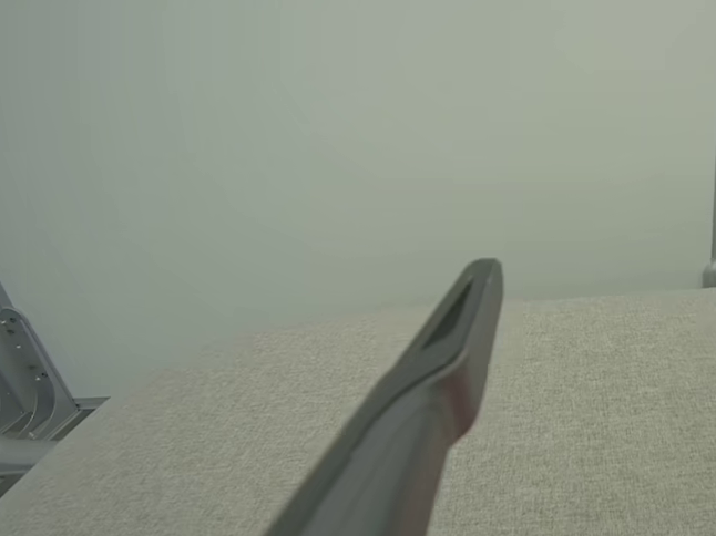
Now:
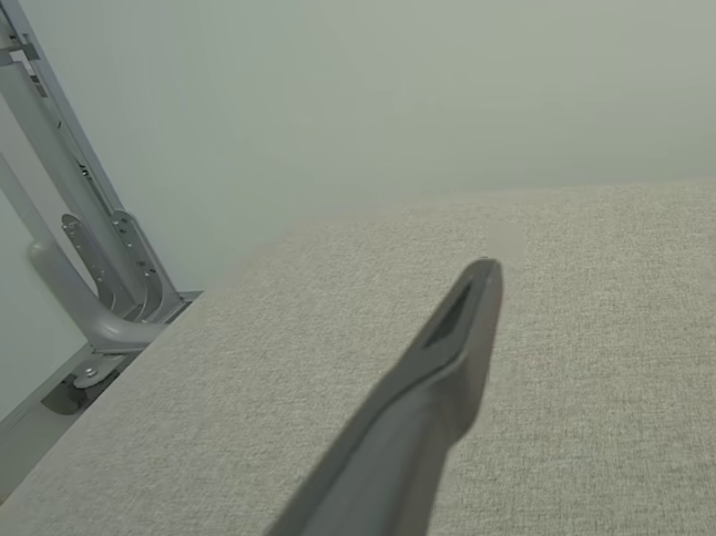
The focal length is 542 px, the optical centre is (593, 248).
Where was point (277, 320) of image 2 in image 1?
[109, 522]
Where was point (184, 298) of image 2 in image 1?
[82, 405]
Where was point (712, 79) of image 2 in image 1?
[669, 169]
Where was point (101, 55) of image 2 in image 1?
out of view
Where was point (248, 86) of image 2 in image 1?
[157, 175]
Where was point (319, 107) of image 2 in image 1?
[238, 198]
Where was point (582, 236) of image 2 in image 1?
[512, 391]
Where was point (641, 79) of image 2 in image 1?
[594, 169]
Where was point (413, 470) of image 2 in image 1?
on the gripper
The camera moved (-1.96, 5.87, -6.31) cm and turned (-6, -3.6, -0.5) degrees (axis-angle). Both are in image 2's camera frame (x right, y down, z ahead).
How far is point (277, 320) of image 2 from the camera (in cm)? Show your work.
In image 1: (109, 522)
Lens distortion: too large to triangulate
Depth by eye ≈ 34.3 cm
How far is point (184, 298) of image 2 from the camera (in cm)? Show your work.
In image 1: (82, 405)
Lens distortion: too large to triangulate
Depth by eye ≈ 90.9 cm
